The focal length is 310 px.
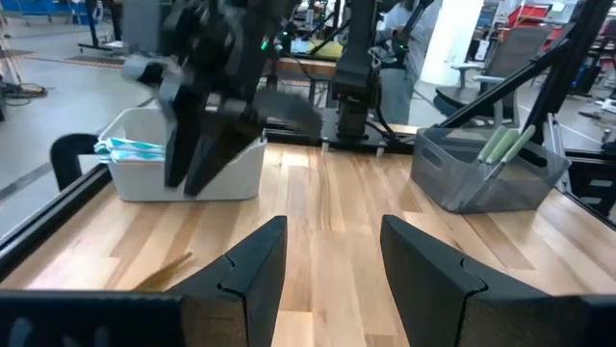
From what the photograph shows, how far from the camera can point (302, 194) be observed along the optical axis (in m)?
0.457

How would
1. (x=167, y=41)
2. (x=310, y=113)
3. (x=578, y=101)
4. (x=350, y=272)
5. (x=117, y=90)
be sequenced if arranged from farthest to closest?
(x=578, y=101), (x=117, y=90), (x=350, y=272), (x=310, y=113), (x=167, y=41)

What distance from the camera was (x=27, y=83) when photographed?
3.307 metres

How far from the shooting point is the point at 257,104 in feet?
0.696

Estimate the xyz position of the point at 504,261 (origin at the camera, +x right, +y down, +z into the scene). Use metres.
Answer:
(0.233, 0.102, 0.369)

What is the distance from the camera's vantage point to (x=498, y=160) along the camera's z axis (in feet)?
1.636

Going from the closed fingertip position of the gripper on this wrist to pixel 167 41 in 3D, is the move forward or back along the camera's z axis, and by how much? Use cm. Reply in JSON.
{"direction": "forward", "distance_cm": 8.5}

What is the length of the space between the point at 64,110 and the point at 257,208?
335.2 centimetres

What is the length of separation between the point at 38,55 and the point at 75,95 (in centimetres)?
192.6

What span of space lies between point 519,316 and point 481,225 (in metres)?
0.441

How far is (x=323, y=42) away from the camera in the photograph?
1.818 meters

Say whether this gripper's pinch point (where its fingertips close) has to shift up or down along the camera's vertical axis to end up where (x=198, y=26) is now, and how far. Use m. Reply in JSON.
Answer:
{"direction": "up", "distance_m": 0.115}

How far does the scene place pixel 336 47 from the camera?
72.61 inches

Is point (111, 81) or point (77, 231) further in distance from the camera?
point (111, 81)

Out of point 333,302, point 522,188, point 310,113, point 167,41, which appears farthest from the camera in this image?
point 522,188

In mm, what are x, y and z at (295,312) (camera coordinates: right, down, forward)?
(-13, 122, 278)

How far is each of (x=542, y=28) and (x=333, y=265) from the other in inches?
100.36

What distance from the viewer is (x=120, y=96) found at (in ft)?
10.943

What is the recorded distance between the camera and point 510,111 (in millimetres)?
2245

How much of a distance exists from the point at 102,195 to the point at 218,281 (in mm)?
422

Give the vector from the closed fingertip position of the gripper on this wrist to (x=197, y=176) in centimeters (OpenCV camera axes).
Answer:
(-10.0, -1.9, 13.9)

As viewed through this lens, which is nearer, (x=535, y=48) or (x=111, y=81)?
(x=535, y=48)

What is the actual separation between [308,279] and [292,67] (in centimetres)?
137.1

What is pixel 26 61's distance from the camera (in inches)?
160.38

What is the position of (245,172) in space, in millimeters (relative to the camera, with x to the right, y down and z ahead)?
(-82, -5, 400)

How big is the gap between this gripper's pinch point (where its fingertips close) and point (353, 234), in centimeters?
28.4

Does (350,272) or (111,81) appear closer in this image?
(350,272)
